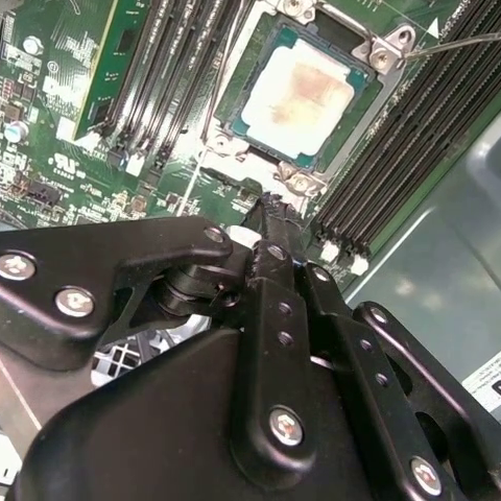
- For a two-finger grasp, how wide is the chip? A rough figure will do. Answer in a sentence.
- The chip is approximately 0.05 metres in width.
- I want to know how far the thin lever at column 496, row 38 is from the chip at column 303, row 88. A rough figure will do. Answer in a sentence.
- The segment joining the thin lever and the chip has a length of 0.09 metres.
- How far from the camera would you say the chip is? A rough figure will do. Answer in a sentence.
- The z-distance from the camera to the chip is 0.19 metres.
